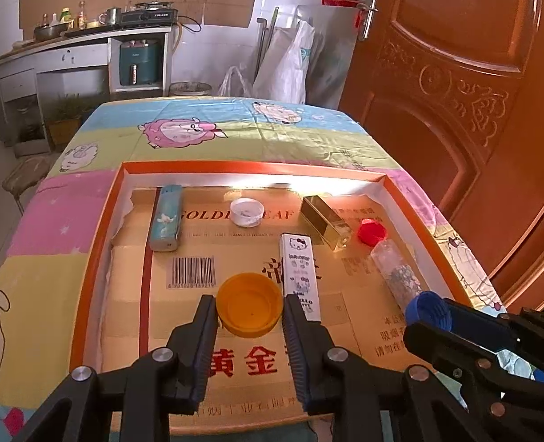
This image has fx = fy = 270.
Q1. Next: the point at (274, 319) or the point at (270, 359), which is closer to the camera?
A) the point at (274, 319)
B) the point at (270, 359)
A1. A

Q2. What depth does the camera see the point at (319, 76) at?
A) 393.4 inches
B) 205.8 inches
C) 56.4 inches
D) 107.7 inches
A2. C

Q3. The point at (282, 389) is how far from the camera?
A) 9.0 inches
B) 5.8 inches
C) 14.1 inches
D) 3.7 inches
A3. B

Q4. How far is the point at (326, 113) from where the picture was taken?
A) 11.0 inches
B) 87.5 inches
C) 22.0 inches
D) 43.8 inches
A4. C

Q5. If you measured from the camera, how much farther would the point at (285, 79) be than the point at (171, 194)?
A) 24.5 inches
B) 63.6 inches
C) 102.7 inches
D) 39.5 inches
A5. D

Q6. How distant is the point at (171, 194) from the point at (270, 359)?
A) 6.5 inches
B) 4.5 inches
A6. A

Q7. Calculate the distance from the point at (274, 319) to the point at (285, 79).
A) 100.8 inches
B) 28.2 inches
C) 53.4 inches
D) 190.5 inches
A7. C

